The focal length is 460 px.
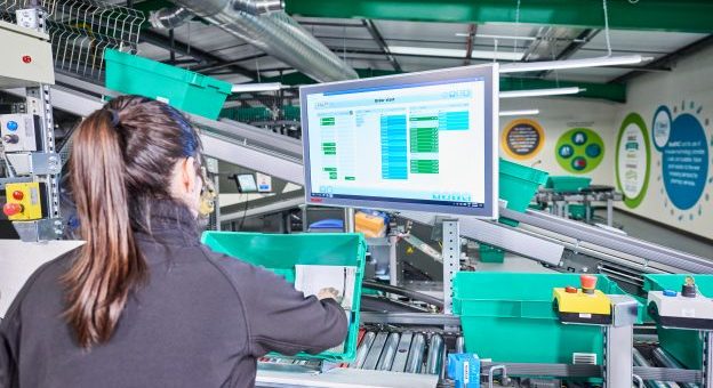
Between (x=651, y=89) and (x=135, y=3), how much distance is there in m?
8.67

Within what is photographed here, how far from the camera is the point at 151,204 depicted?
0.73 metres

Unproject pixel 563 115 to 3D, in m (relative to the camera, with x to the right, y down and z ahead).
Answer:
(4.80, -1.81, 10.73)

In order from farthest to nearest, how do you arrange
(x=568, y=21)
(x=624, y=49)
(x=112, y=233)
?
(x=624, y=49)
(x=568, y=21)
(x=112, y=233)

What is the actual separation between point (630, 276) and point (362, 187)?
0.88 meters

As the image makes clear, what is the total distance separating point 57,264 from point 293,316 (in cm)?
38

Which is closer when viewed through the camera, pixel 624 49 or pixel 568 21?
pixel 568 21

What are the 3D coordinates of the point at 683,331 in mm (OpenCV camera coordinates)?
(772, 325, 1095)

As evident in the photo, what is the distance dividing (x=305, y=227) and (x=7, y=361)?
3.31 m

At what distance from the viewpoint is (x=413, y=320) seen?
4.45ft

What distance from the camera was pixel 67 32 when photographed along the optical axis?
2.61 m

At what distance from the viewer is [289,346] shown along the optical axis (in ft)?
2.52

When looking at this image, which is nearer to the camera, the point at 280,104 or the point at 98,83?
the point at 98,83

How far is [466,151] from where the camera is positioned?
3.92 ft

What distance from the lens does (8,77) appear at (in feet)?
4.87

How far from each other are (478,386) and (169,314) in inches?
26.0

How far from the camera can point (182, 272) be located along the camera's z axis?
0.69 metres

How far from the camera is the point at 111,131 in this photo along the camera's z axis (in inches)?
27.1

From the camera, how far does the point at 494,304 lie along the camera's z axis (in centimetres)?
111

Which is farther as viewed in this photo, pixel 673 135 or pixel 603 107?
pixel 603 107

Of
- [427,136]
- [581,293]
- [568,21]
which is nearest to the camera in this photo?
[581,293]

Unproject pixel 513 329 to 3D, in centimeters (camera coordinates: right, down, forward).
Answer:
(37, 32, 110)

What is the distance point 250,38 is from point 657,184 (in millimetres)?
7648
